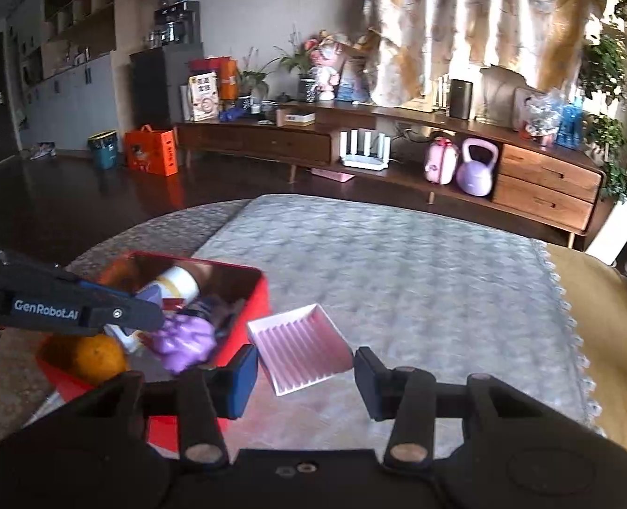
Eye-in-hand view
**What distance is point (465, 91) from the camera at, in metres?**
The depth is 1.497 m.

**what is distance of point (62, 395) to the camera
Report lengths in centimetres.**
It's roughly 24.4 cm from the lens.

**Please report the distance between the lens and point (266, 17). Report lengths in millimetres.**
Its depth is about 1825 mm.

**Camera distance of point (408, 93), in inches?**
The depth is 63.9 in.

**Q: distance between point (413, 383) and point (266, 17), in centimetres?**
That's roughly 234.7 cm.

